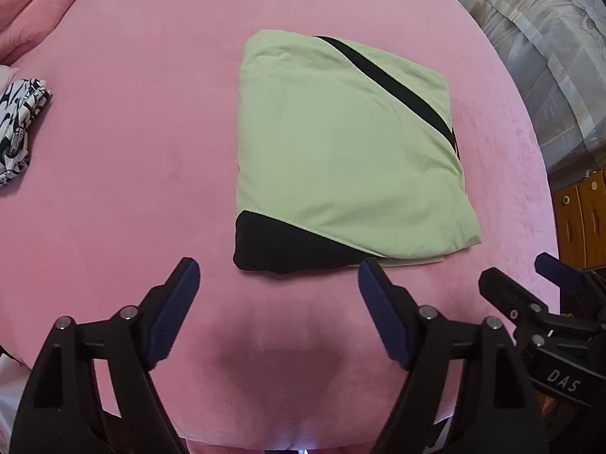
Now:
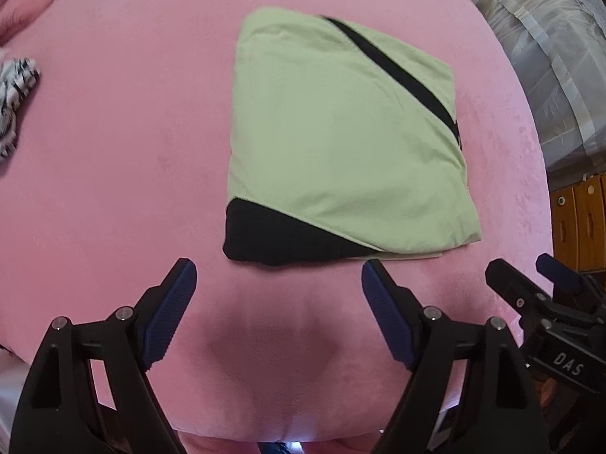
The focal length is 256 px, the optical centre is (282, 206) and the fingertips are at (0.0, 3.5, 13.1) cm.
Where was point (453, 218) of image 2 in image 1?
[452, 222]
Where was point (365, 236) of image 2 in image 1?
[367, 243]
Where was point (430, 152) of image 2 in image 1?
[427, 161]
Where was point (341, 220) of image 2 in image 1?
[343, 229]
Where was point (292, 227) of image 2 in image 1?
[297, 237]
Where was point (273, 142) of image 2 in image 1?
[277, 158]
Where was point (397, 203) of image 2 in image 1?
[397, 211]
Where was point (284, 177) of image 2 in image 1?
[289, 190]
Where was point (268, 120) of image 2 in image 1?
[273, 137]
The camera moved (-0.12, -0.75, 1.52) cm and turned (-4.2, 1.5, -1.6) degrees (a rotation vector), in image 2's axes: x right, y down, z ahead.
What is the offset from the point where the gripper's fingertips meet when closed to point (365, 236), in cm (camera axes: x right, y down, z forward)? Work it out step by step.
Same point in image 1: (367, 243)
Lens distortion: too large to triangulate
Estimated depth ≈ 25.7 cm
Right of the camera ≈ 8.7 cm
Down from the camera ≈ 3.1 cm
From the fingertips = (right, down, depth) − fingertips = (8.7, 3.1, 25.7) − (0.0, 3.5, 13.1) = (8.7, -0.4, 12.6) cm
Would the fingertips close on that exact spot? no
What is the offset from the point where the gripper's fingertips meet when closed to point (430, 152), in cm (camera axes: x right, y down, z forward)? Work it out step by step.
Same point in image 1: (427, 161)
Lens distortion: too large to triangulate
Estimated depth ≈ 28.7 cm
Right of the camera ≈ 19.2 cm
Down from the camera ≈ -7.0 cm
From the fingertips = (right, down, depth) − fingertips = (19.2, -7.0, 28.7) − (0.0, 3.5, 13.1) = (19.2, -10.5, 15.6) cm
Would the fingertips close on that exact spot? no
